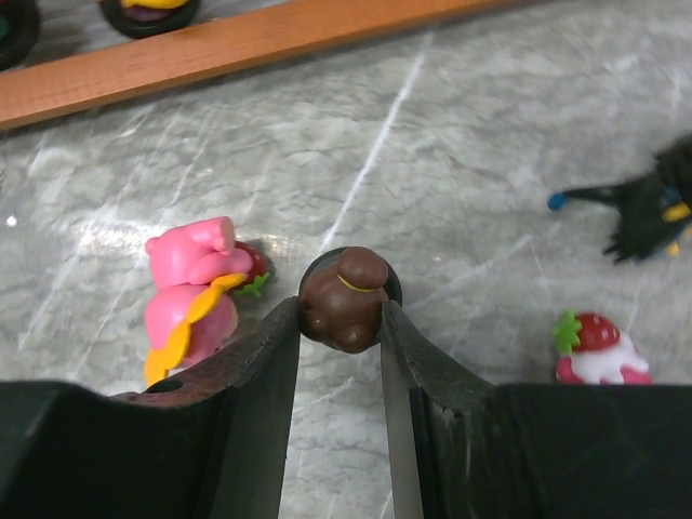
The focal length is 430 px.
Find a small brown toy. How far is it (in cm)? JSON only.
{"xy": [344, 293], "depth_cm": 14.1}
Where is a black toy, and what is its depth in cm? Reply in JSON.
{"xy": [648, 211], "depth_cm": 16.2}
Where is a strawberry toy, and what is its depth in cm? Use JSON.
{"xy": [594, 348], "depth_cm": 16.4}
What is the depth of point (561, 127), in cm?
20.3
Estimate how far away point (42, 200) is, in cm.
20.1
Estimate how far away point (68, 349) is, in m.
0.194
